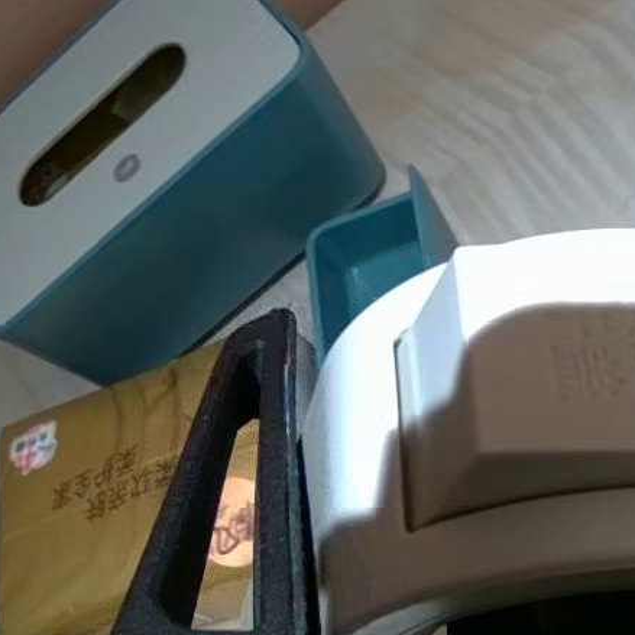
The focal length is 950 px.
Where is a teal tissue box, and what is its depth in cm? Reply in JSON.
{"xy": [145, 182], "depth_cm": 36.4}
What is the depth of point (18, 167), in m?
0.406
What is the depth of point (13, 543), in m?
0.368
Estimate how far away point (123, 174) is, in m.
0.371
